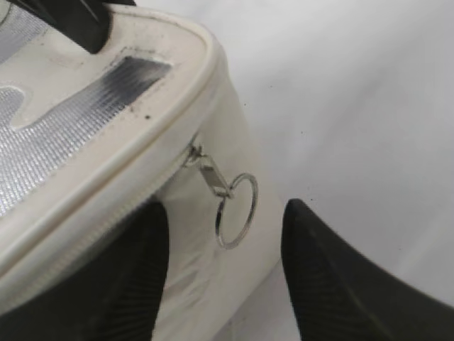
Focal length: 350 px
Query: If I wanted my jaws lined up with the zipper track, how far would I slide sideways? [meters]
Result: 0.031 meters left.
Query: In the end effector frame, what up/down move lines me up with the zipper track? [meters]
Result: 0.017 meters up.
